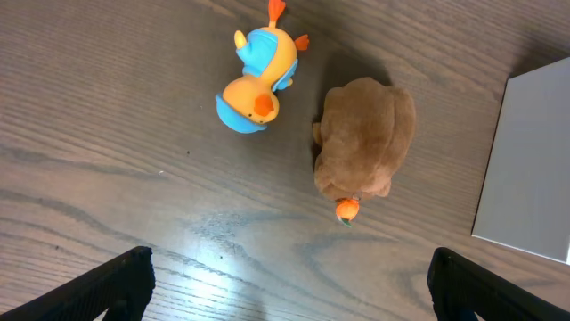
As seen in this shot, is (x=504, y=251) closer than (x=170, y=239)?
No

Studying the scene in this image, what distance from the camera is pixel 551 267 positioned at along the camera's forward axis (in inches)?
12.91

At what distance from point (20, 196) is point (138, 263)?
0.281 meters

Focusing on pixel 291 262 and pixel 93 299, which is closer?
pixel 93 299

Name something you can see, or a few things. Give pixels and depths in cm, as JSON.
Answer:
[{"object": "duck", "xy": [256, 80], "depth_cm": 25.6}, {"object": "brown toy", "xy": [365, 138], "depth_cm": 22.5}]

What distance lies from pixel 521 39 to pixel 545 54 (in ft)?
0.115

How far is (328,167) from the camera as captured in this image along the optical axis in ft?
0.824

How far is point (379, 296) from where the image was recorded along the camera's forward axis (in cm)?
30.6

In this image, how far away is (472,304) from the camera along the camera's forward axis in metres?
0.073

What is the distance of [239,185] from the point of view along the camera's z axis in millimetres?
295

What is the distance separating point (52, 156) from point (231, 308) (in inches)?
9.04

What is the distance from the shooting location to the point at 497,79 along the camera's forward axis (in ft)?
1.087

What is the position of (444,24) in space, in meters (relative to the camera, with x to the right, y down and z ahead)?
(0.180, -0.156, 0.328)

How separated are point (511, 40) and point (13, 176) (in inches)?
21.66

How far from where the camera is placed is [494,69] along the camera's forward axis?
0.332 meters

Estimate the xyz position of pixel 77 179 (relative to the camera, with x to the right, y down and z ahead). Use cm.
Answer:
(-20.5, 1.8, 27.9)

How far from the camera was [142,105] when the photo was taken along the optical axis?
28.9 cm

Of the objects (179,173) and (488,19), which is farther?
(488,19)
